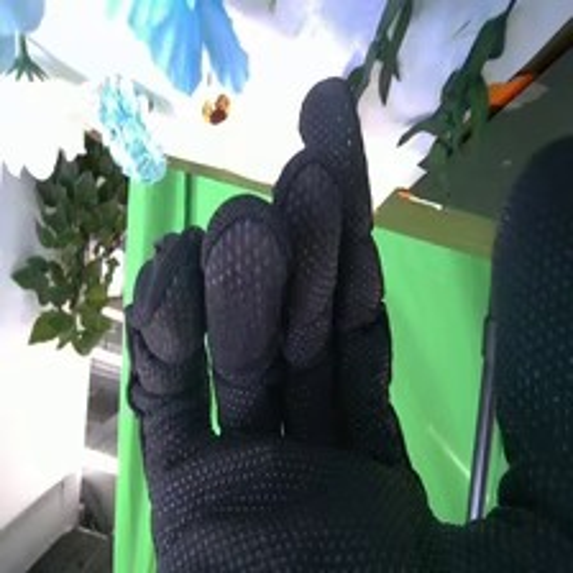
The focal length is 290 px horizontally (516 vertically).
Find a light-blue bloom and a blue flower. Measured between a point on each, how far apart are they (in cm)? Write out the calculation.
Light-blue bloom: at (129, 129), depth ≈ 17.9 cm
Blue flower: at (193, 42), depth ≈ 7.4 cm
Gap in the image plane ≈ 7.8 cm
Depth gap = 17.9 - 7.4 = 10.5 cm
Total distance = √(gap in the image plane² + depth gap²) = √(7.8² + 10.5²) = 13.1 cm
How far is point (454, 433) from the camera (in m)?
1.159
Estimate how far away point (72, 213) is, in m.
2.455
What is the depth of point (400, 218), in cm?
30.1
